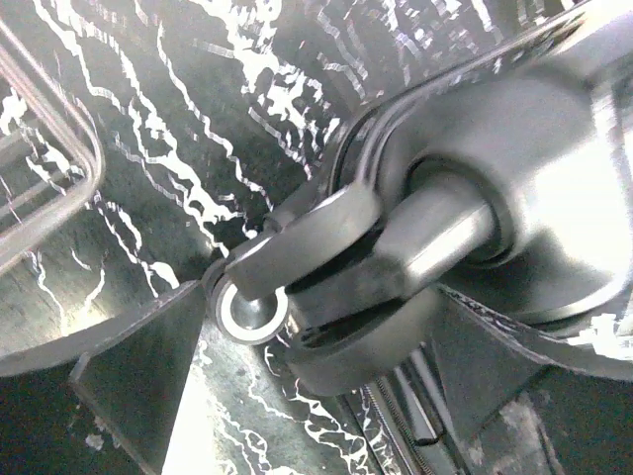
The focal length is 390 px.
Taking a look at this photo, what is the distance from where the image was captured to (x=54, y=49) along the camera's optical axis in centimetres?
24.2

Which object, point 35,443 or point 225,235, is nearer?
point 35,443

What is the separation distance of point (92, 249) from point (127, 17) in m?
0.159

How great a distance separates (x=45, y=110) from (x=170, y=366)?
21.5 cm

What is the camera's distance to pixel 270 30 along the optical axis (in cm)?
30.2

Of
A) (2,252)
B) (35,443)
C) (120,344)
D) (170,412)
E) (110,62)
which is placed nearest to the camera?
(35,443)

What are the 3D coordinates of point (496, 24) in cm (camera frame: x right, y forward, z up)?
(18.9, 40.5, 23.0)

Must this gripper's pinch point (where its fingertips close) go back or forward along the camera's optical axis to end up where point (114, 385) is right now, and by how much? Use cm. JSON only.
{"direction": "back", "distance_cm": 6.4}

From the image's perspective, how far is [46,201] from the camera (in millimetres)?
243

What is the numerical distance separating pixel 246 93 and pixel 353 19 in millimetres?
123

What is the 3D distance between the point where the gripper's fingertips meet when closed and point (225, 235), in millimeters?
161

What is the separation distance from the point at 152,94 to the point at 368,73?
18.3 centimetres

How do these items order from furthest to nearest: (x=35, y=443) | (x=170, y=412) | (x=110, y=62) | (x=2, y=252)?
(x=110, y=62)
(x=2, y=252)
(x=170, y=412)
(x=35, y=443)

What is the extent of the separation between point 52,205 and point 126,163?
52 millimetres

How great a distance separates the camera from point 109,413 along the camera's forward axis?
0.084 meters

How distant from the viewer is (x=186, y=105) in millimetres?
277

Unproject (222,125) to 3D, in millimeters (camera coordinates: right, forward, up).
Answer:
(-72, 289, 87)

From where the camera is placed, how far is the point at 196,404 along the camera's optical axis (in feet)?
0.943

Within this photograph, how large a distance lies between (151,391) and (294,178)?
231mm

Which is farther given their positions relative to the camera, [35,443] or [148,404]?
[148,404]

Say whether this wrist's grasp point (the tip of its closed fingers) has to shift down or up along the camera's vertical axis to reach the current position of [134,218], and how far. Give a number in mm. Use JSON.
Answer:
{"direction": "up", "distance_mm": 35}

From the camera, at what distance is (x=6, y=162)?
234 mm

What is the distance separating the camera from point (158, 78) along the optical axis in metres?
0.269

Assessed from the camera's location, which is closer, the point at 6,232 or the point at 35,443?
the point at 35,443

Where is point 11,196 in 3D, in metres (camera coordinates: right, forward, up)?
(-0.189, 0.235, 0.028)

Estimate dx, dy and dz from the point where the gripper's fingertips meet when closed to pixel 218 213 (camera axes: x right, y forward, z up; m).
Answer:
(-0.073, 0.140, 0.040)

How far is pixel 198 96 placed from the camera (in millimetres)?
281
